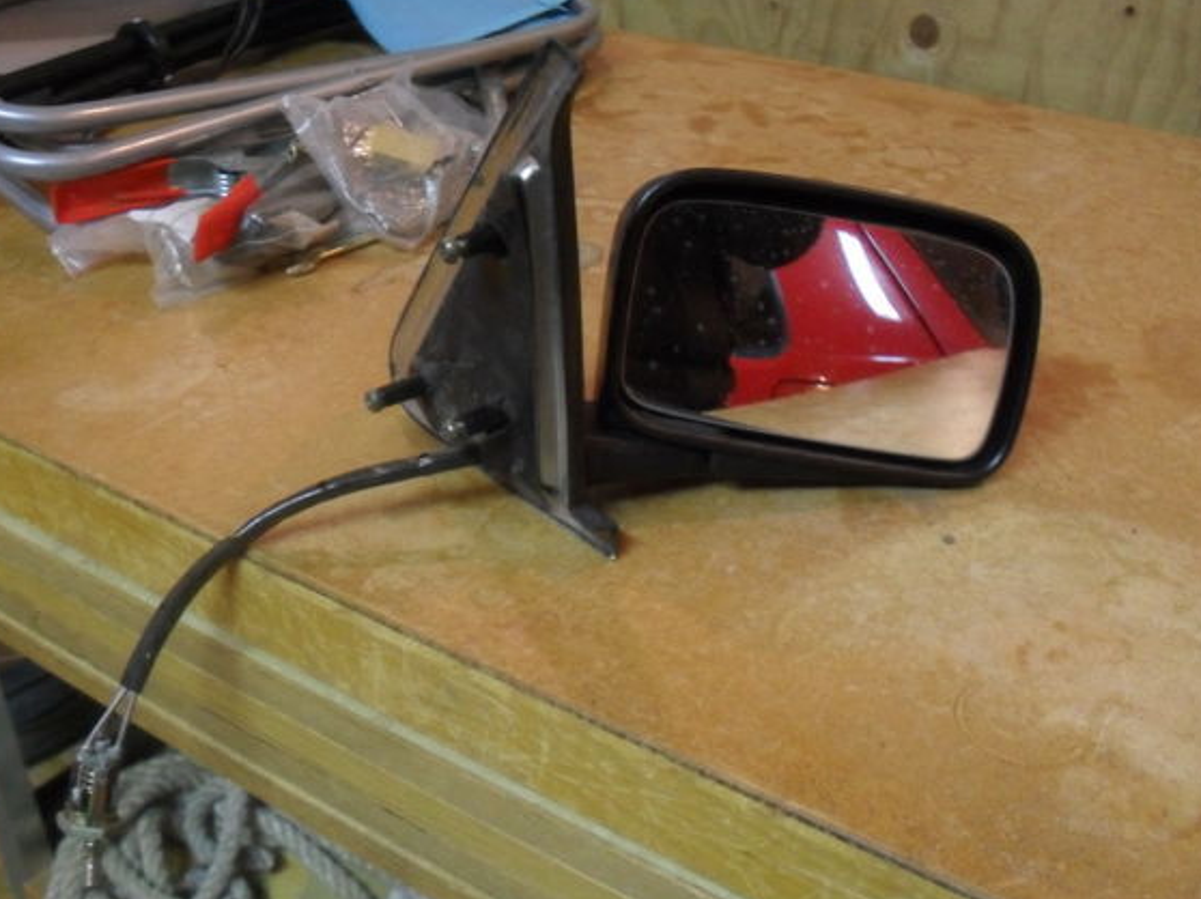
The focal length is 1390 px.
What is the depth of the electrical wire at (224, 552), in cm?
61.2
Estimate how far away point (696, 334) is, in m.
0.514
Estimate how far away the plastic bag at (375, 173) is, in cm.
91.3
